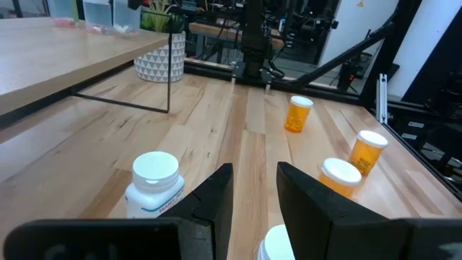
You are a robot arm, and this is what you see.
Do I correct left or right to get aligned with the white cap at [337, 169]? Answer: Looks like right.
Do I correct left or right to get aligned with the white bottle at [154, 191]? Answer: Looks like left.
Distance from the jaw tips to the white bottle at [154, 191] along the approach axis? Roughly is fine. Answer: The white bottle at [154, 191]: 7 centimeters.
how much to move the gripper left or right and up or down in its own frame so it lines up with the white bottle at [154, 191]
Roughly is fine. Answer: The gripper should go 8 centimeters left and 6 centimeters down.
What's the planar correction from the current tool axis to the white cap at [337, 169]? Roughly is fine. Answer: The in-plane displacement from the gripper axis to the white cap at [337, 169] amounts to 11 centimeters right and 8 centimeters down.
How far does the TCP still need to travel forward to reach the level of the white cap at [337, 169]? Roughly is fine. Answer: About 15 centimeters along the axis.
